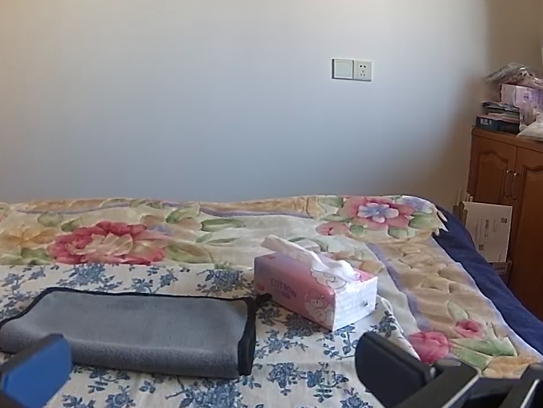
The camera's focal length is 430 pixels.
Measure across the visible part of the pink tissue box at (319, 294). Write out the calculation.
True size ≈ 17.2 cm
Edge pixels: (254, 281), (374, 306)
Size in pixels = √((374 − 254)² + (306 − 281)²) = 123 px
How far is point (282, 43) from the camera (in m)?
1.642
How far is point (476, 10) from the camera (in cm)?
147.9
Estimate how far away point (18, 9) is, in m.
1.660
